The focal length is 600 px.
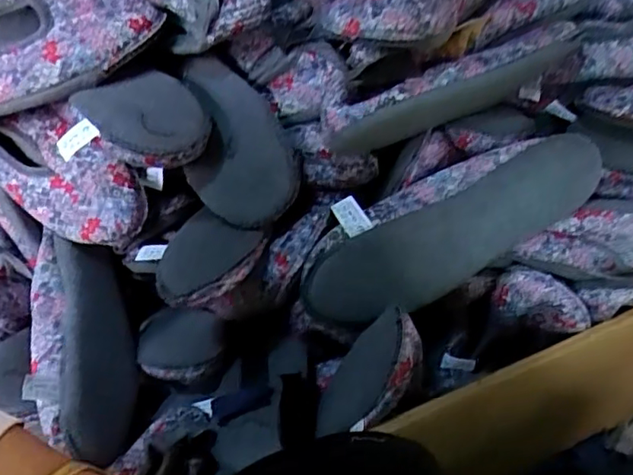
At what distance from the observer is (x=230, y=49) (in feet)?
1.767

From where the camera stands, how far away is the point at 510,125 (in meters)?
0.539

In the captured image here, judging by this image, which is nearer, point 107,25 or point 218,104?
point 107,25

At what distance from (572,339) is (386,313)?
173 millimetres

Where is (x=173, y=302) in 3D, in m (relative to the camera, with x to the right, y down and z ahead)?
(-0.110, 0.050, 0.460)

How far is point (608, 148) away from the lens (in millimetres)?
523

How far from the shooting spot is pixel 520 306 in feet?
1.744

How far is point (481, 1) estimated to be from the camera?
521mm

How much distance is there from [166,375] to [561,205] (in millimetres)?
377

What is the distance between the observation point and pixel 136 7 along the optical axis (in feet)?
1.509

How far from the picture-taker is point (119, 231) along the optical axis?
20.22 inches

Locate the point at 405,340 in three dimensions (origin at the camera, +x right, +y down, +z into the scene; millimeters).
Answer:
(65, 76, 440)

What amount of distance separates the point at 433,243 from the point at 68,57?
31.2 centimetres

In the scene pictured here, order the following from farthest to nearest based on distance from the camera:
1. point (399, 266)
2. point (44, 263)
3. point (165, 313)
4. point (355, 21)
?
point (165, 313), point (44, 263), point (399, 266), point (355, 21)

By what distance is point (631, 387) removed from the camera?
2.137 ft

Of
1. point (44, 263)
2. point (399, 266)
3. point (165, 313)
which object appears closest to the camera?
point (399, 266)

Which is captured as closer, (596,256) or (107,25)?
(107,25)

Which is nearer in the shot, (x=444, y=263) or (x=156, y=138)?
(x=156, y=138)

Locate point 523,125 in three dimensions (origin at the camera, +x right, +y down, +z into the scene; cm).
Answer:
(18.7, -10.1, 54.4)

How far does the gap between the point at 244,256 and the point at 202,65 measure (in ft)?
0.550

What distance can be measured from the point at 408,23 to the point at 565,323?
0.297 meters

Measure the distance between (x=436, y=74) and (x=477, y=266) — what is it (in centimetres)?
15.9

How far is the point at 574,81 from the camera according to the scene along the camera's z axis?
23.43 inches
